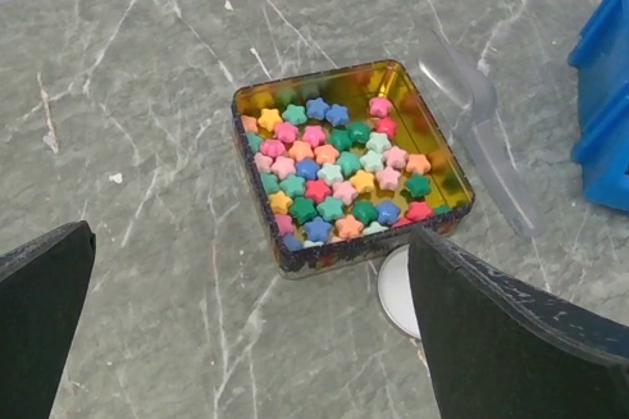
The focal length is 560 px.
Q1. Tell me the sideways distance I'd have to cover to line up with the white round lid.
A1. Right 109 mm

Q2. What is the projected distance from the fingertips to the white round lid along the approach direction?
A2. 142 mm

